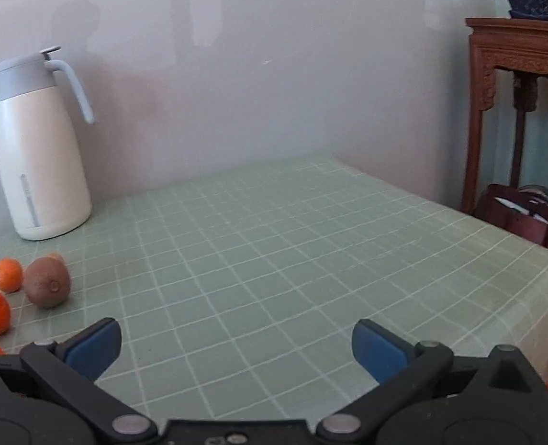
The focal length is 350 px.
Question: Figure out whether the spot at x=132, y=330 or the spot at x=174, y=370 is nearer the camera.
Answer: spot at x=174, y=370

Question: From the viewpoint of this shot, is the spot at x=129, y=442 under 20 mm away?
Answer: no

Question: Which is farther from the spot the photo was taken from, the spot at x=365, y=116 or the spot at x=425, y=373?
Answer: spot at x=365, y=116

